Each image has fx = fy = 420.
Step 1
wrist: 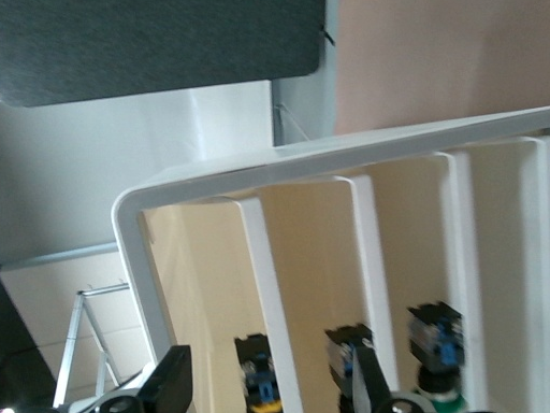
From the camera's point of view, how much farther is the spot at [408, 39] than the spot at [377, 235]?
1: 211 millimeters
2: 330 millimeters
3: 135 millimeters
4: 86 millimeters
1
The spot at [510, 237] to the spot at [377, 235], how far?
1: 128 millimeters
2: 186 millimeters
1
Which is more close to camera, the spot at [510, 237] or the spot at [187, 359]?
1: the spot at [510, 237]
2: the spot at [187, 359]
2
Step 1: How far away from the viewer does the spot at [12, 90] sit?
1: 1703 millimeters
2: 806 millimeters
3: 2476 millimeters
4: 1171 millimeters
3
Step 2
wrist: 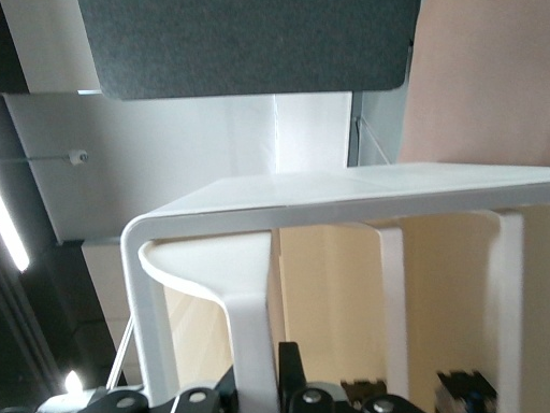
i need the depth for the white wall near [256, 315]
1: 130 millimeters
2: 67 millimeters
1
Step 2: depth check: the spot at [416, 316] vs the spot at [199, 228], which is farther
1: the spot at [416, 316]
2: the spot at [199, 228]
1
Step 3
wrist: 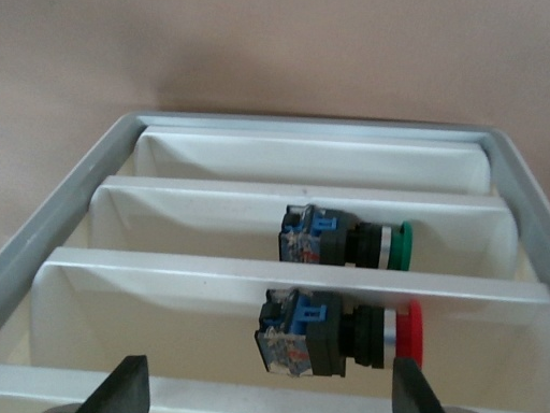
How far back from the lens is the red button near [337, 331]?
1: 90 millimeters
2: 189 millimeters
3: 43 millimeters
2
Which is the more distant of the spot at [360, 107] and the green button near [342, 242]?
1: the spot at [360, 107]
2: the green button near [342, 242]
1
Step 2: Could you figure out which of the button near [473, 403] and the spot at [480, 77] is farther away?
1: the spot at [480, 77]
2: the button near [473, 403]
1
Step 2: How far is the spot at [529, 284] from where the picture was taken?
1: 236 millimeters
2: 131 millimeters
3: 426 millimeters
1
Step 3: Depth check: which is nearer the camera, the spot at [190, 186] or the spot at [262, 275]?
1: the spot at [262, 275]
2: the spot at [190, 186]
1
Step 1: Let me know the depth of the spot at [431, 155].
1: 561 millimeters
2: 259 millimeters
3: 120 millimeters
2
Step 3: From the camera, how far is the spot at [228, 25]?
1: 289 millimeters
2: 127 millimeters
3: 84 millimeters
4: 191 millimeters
1
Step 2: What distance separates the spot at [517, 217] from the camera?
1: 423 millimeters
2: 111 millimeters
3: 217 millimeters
3
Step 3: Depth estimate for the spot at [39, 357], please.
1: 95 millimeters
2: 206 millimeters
2
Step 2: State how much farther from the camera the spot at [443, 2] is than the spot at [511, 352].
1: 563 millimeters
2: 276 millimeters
2
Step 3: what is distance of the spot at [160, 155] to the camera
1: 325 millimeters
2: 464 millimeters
1
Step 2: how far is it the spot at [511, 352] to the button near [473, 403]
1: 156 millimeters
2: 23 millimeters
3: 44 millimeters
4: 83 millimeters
3
